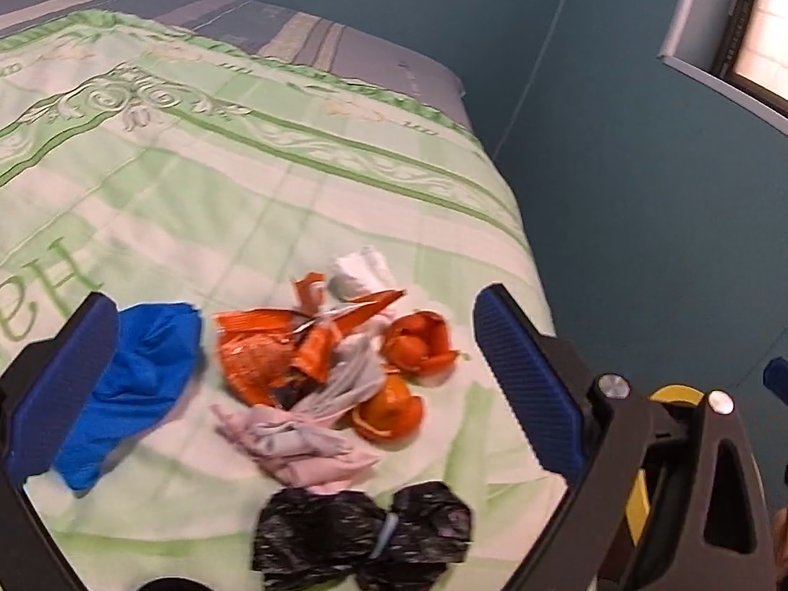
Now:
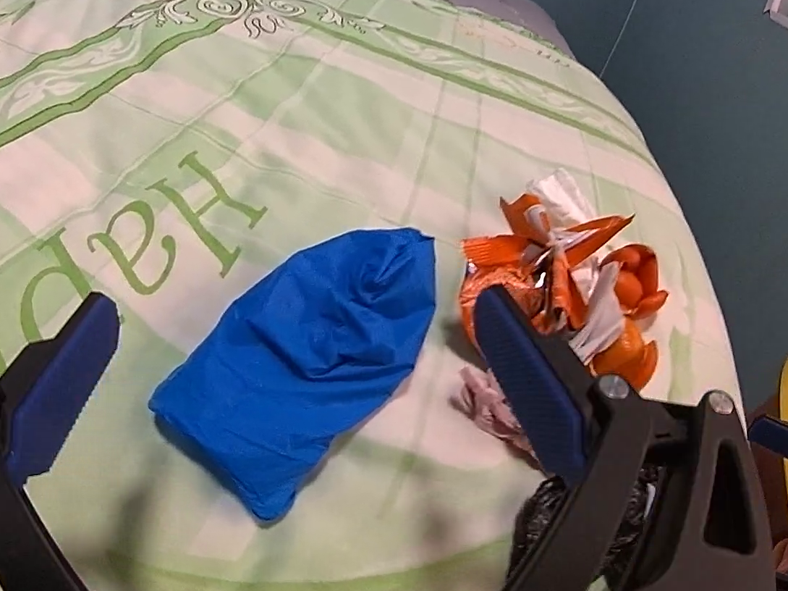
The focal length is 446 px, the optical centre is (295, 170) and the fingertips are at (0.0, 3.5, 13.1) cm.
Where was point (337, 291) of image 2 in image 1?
[125, 344]
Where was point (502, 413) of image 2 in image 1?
[249, 441]
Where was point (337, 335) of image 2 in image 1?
[118, 373]
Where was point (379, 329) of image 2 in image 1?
[145, 372]
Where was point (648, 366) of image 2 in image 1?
[412, 416]
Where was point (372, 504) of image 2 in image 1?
[148, 491]
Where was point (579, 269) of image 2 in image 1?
[353, 334]
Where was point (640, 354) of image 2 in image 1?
[403, 406]
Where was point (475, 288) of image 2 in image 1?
[233, 348]
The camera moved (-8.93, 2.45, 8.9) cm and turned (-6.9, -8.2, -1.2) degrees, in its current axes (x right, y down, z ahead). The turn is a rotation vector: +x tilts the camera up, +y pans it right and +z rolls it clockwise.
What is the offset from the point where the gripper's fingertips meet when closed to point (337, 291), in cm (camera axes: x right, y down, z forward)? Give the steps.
In image 1: (125, 344)
Lens distortion: too large to triangulate
Depth by eye ≈ 18.3 cm
Right of the camera = (x - centre x) · depth / focal length = (337 - 295) · 18.3 / 446 = 1.7 cm
Down from the camera = (y - centre y) · depth / focal length = (291 - 170) · 18.3 / 446 = 5.0 cm
From the fingertips = (right, down, depth) - fingertips = (1.7, 5.0, 18.3) - (0.0, 3.5, 13.1) = (1.7, 1.5, 5.2) cm
Would closing now pinch that exact spot? no
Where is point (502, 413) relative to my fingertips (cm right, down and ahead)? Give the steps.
In image 1: (249, 441)
Lens distortion: too large to triangulate
Depth by eye ≈ 16.1 cm
Right of the camera ≈ 9.2 cm
Down from the camera ≈ 10.8 cm
From the fingertips = (right, down, depth) - fingertips = (9.2, 10.8, 16.1) - (0.0, 3.5, 13.1) = (9.2, 7.3, 3.0) cm
Would closing now pinch that exact spot? no
